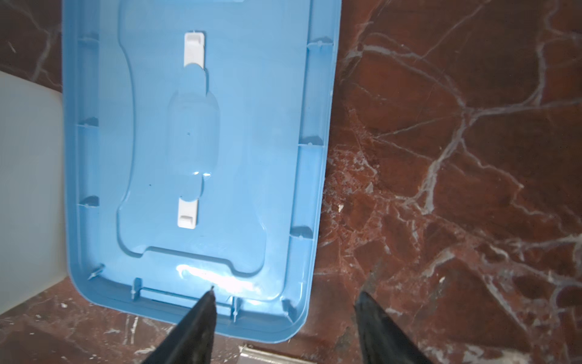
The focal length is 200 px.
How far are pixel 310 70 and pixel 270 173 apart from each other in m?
0.087

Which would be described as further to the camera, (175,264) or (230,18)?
(175,264)

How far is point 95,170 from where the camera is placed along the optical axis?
0.682ft

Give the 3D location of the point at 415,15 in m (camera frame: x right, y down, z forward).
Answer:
(0.103, -0.124, 0.161)

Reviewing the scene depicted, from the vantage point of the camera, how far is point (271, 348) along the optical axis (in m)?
0.204

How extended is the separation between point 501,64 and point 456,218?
0.376ft

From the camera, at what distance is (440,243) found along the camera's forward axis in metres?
0.173

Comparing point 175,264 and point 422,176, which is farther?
point 175,264

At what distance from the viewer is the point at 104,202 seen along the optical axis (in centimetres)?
21.0

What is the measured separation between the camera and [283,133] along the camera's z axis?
178mm

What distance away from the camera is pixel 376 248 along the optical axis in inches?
7.11

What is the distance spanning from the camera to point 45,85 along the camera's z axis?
0.213 metres

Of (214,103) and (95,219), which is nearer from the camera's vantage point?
(214,103)

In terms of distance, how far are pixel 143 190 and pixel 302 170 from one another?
0.518 ft

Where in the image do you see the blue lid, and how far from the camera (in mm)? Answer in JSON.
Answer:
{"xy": [195, 142], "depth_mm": 190}

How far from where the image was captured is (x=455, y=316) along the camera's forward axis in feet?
0.577

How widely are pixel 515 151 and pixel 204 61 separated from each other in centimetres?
26.3

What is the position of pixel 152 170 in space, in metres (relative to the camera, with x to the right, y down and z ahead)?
(-0.127, -0.011, 0.199)
